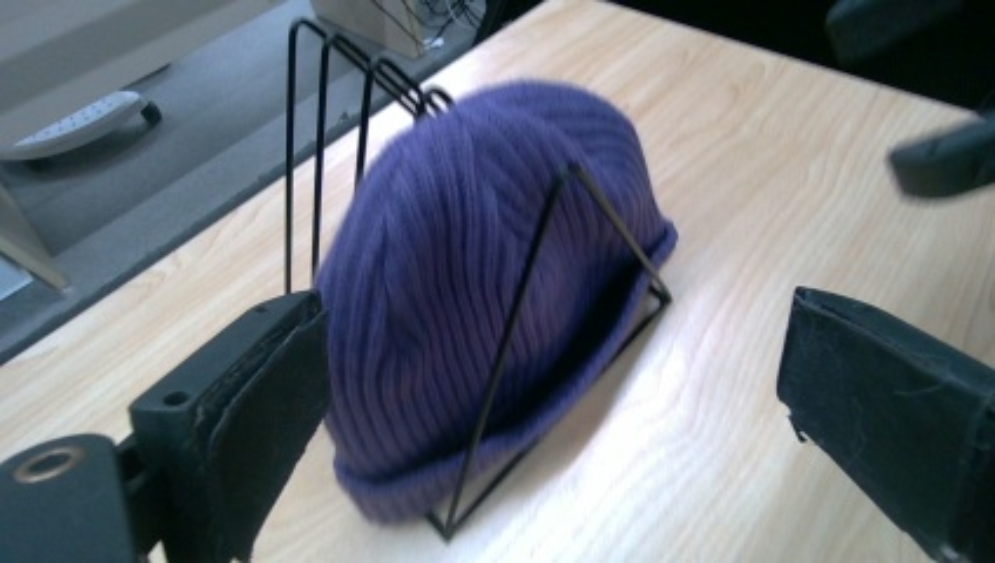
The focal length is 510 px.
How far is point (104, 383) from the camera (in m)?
0.33
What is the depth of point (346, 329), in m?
0.16
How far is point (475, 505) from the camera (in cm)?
26.2
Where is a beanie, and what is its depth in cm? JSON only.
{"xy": [470, 268], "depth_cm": 17.0}
